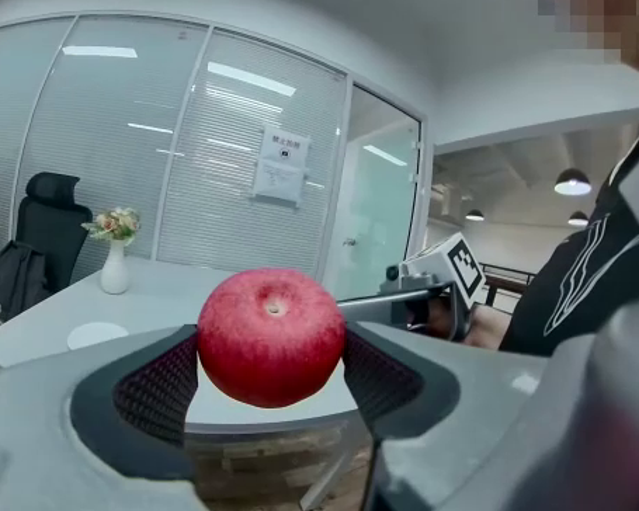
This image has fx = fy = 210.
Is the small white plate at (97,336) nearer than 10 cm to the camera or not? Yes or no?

No

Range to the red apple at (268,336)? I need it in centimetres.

7.6

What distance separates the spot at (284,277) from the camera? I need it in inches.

3.8

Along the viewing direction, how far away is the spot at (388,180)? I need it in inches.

74.3

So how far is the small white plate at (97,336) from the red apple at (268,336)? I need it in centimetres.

61.8

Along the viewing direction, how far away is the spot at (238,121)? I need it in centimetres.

113.4

